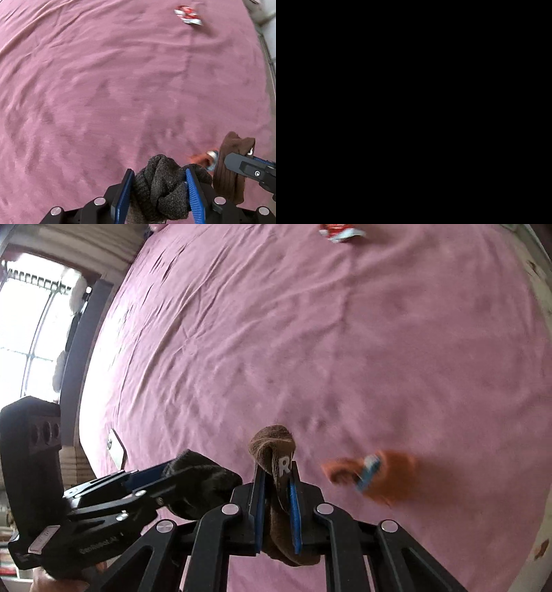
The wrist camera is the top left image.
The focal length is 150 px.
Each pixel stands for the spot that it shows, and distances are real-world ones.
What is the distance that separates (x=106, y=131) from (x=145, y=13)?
29.4 cm

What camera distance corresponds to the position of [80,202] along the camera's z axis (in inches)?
7.68

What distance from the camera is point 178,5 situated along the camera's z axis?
35.7 cm

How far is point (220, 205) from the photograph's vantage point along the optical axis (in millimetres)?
60

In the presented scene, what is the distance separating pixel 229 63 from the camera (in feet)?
1.128

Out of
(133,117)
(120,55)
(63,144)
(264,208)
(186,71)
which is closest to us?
(264,208)

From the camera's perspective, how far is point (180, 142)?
0.840 feet

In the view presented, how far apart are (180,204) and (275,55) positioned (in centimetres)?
193.1

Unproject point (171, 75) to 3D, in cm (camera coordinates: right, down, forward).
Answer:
(6.4, -7.3, 28.8)

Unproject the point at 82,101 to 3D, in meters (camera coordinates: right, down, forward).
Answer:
(-0.092, -0.019, 0.240)

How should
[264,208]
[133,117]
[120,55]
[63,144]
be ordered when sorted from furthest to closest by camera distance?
1. [120,55]
2. [133,117]
3. [63,144]
4. [264,208]

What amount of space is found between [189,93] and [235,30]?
0.372 meters

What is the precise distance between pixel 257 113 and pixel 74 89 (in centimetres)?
45.4

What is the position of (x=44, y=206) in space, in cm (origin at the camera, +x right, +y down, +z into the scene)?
(-16.4, 14.3, 17.9)

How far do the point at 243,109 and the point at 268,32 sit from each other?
188.4cm

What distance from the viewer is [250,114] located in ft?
1.058

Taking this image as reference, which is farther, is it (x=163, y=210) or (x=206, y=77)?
(x=206, y=77)

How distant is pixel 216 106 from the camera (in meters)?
0.296

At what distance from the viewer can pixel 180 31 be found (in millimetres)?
326

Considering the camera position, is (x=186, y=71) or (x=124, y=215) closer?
(x=124, y=215)

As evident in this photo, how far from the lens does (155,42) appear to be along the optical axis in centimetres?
30.1

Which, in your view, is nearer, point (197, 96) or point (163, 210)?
point (163, 210)

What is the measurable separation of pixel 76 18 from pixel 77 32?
0.052 meters
